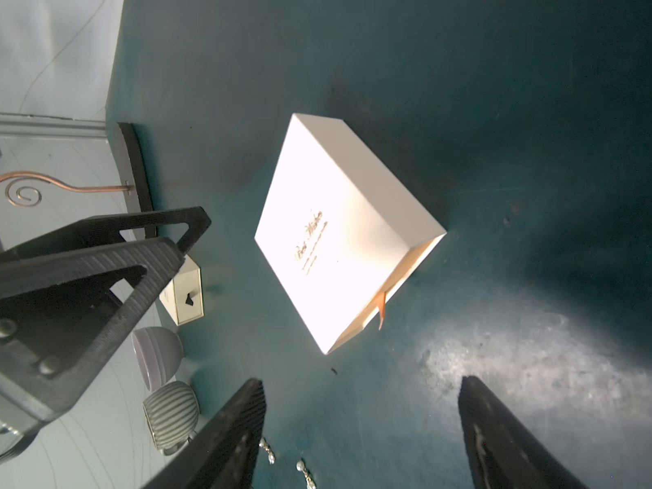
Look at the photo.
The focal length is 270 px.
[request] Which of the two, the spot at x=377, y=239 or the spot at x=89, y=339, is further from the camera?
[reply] the spot at x=89, y=339
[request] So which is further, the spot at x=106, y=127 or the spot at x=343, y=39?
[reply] the spot at x=106, y=127
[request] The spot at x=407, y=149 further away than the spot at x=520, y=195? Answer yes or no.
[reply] yes
